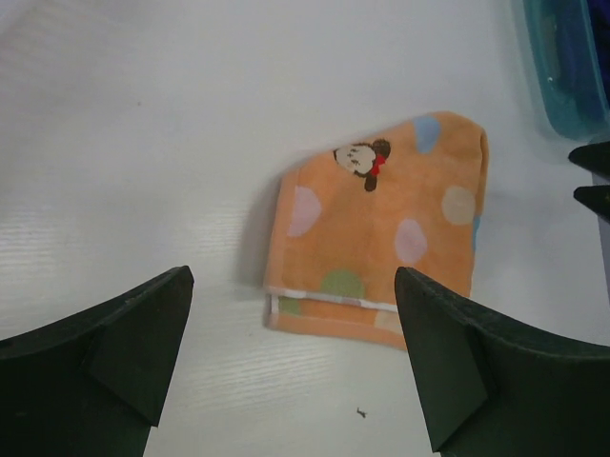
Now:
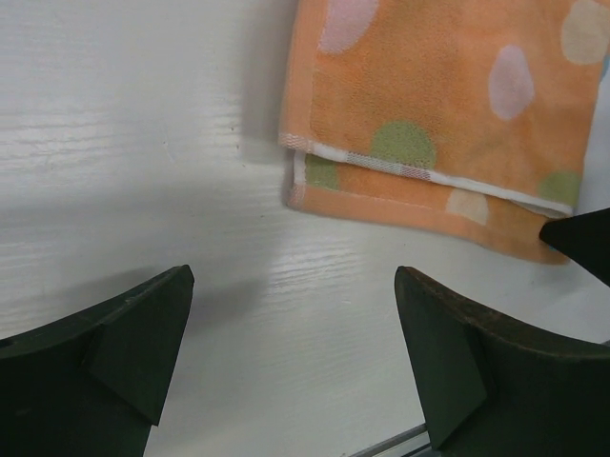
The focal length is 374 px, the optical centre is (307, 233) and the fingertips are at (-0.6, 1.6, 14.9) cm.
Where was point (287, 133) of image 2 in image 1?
[268, 286]
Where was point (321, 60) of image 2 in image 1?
[289, 241]
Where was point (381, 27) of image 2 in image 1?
[325, 218]
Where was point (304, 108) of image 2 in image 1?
[279, 269]
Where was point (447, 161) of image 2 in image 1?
[372, 293]
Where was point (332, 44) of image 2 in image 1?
[295, 232]
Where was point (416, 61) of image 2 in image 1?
[347, 234]
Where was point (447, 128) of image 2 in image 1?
[370, 272]
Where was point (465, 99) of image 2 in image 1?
[381, 254]
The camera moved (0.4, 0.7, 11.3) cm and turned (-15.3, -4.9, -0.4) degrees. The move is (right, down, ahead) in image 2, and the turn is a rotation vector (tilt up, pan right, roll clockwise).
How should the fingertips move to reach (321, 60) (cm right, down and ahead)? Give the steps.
In image 1: (289, 241)
Lens distortion: small
Without the rotation = (289, 241) rotated by (15.3, 4.9, 0.4) degrees = (321, 139)
Parallax in y = 139 - 60 = 79 px
Pixels from centre = 139 - 233 = -94 px
Depth = (focal length × move down - pixels from centre × move ahead) / parallax = (374 × 0.7 - (-94) × 11.3) / 79 = (261.8 - (-1062.2)) / 79 = 1324 / 79 = 16.8 cm
Right of the camera = (x - centre x) × depth / focal length = (321 - 307) × 16.8 / 374 = 0.6 cm
Down from the camera = (y - centre y) × depth / focal length = (60 - 233) × 16.8 / 374 = -7.8 cm
Offset = (right, down, depth) - fingertips = (0.6, -7.8, 16.8) - (-0.6, 1.6, 14.9) = (1.2, -9.4, 1.9) cm
Between the fingers? no
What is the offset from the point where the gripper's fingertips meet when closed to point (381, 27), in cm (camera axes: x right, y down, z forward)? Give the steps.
In image 1: (325, 218)
Lens distortion: small
Without the rotation = (325, 218) rotated by (15.3, 4.9, 0.4) degrees = (360, 114)
Parallax in y = 114 - 27 = 87 px
Pixels from centre = 114 - 233 = -119 px
Depth = (focal length × move down - pixels from centre × move ahead) / parallax = (374 × 0.7 - (-119) × 11.3) / 87 = (261.8 - (-1344.7)) / 87 = 1606.5 / 87 = 18.5 cm
Right of the camera ≈ 3.7 cm
Down from the camera ≈ -10.4 cm
Offset = (right, down, depth) - fingertips = (3.7, -10.4, 18.5) - (-0.6, 1.6, 14.9) = (4.3, -12.0, 3.6) cm
Between the fingers? no
